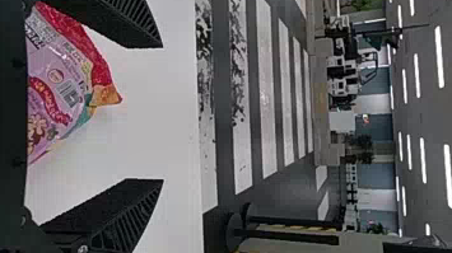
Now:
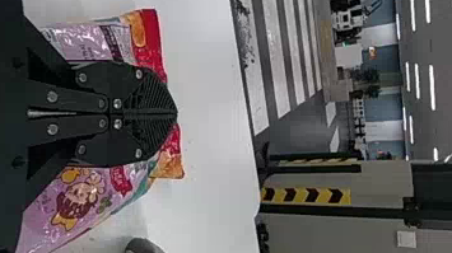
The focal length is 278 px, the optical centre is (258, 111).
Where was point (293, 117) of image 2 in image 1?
[280, 178]
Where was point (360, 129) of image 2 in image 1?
[353, 195]
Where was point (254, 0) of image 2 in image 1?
[250, 64]
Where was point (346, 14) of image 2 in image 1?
[342, 82]
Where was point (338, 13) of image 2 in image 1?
[333, 80]
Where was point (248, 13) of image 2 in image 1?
[243, 75]
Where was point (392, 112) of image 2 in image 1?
[386, 181]
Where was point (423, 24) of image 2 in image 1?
[414, 98]
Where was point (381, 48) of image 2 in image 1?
[375, 116]
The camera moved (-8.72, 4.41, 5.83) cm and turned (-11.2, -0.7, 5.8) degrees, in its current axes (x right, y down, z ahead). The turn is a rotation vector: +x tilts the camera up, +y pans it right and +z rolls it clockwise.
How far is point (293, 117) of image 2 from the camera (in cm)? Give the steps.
Match in image 1: (280, 178)
Lens distortion: small
Corrected for the turn = (280, 178) rotated by (11.2, 0.7, -5.8) degrees = (287, 120)
Disparity in x = 287 - 293 = -6 px, too small to triangulate
Estimated depth ≈ 381.8 cm
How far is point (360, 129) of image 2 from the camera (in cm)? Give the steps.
Match in image 1: (353, 195)
Lens distortion: small
Corrected for the turn = (353, 195) rotated by (11.2, 0.7, -5.8) degrees = (358, 129)
Disparity in x = 358 - 360 = -2 px, too small to triangulate
Estimated depth ≈ 1464.5 cm
